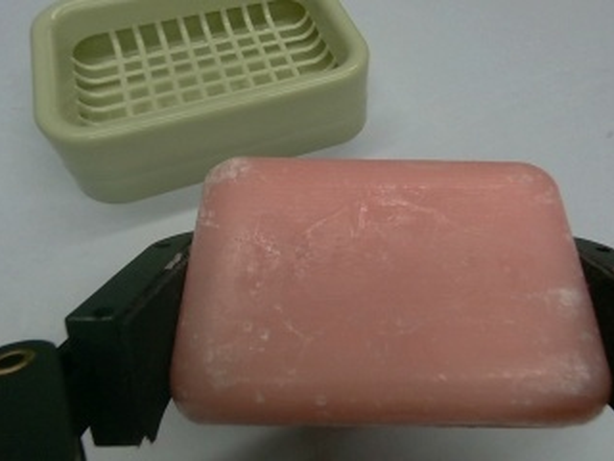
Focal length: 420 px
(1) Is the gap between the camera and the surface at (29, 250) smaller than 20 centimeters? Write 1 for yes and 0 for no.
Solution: 1
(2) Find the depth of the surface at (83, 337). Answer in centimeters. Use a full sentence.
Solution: The surface at (83, 337) lies at roughly 6.4 centimeters from the camera.
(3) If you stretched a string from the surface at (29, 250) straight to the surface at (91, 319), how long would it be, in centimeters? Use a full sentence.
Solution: As the crow flies, the surface at (29, 250) to the surface at (91, 319) is 11.5 centimeters.
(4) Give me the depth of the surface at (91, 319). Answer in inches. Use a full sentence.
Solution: From where the picture was taken, the surface at (91, 319) is about 2.5 inches away.
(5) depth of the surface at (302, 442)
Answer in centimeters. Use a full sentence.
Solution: In camera coordinates, the surface at (302, 442) has a depth of 12.1 centimeters.
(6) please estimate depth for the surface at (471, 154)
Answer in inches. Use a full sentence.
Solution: Relative to the camera, the surface at (471, 154) sits at a depth of 6.8 inches.
